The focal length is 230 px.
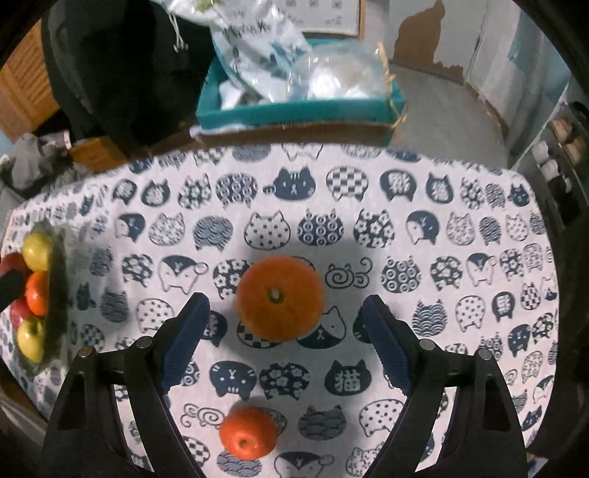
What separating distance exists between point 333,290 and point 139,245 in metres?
0.20

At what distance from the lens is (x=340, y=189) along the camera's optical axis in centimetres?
20.5

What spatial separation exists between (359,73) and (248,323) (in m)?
0.39

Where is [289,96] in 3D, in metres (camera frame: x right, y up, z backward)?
(0.008, 0.242, -0.337)

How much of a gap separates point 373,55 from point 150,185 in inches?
13.98

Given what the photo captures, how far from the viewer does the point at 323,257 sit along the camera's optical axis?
0.638 ft

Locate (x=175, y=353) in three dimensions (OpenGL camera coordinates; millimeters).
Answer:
(-42, -45, -73)

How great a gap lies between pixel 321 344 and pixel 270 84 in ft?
1.28

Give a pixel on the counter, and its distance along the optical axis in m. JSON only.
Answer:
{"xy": [442, 206], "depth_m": 0.191}

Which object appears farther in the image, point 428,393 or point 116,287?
point 116,287

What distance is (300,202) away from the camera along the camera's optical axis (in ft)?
0.68

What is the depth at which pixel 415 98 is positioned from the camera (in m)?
0.84

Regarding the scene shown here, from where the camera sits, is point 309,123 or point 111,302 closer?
point 111,302

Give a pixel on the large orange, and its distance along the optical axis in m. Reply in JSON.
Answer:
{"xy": [280, 298], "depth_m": 0.136}

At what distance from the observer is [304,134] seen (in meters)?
0.35

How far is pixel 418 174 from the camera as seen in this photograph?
0.20m

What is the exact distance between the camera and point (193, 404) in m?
0.15

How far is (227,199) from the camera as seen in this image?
0.693 feet

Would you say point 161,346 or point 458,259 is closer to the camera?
point 161,346

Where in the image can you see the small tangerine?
(247, 432)

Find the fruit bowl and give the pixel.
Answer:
[55, 294]
